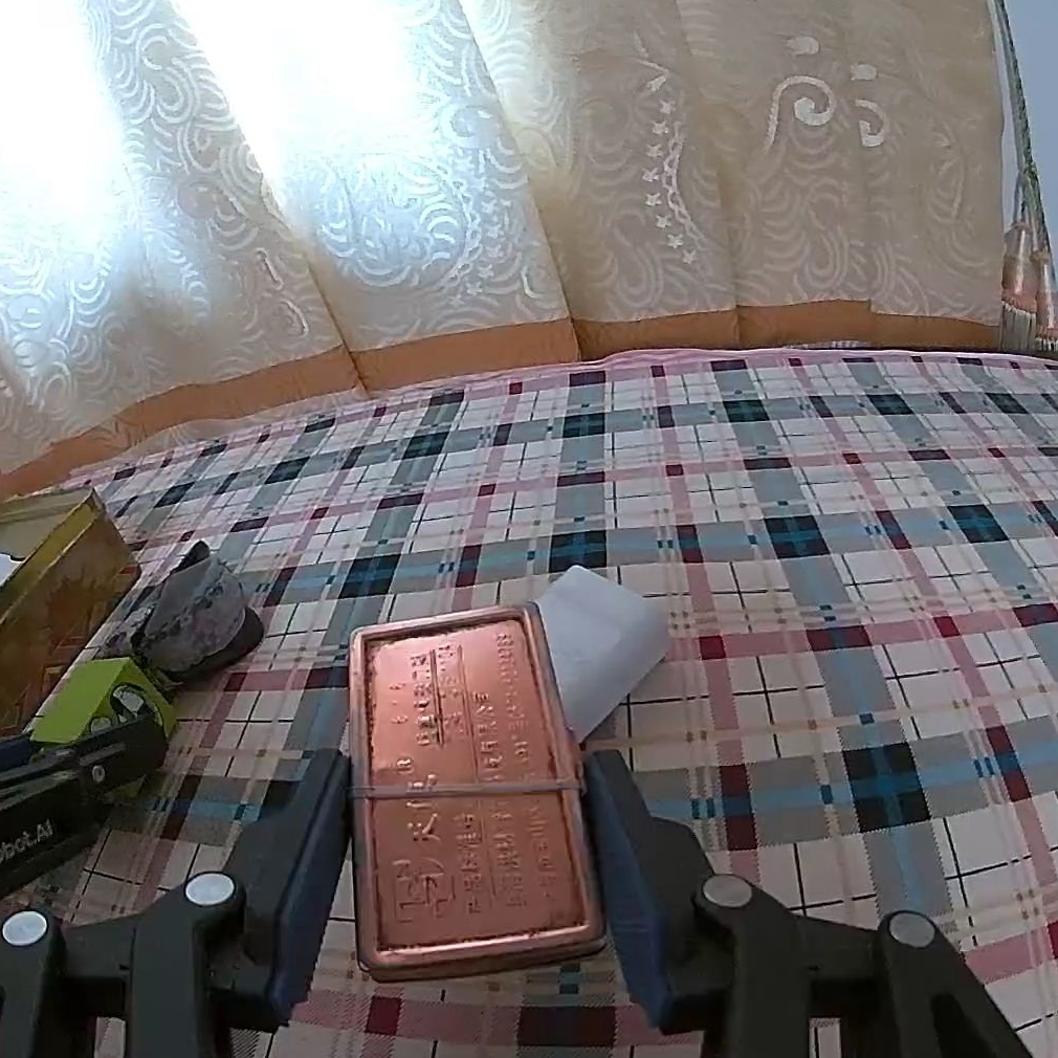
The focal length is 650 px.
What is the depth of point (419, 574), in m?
0.25
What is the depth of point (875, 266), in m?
0.30
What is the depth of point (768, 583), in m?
0.20
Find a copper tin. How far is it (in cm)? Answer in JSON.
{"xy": [470, 789], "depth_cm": 11.0}
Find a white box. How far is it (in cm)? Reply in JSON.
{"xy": [609, 642], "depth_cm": 16.9}
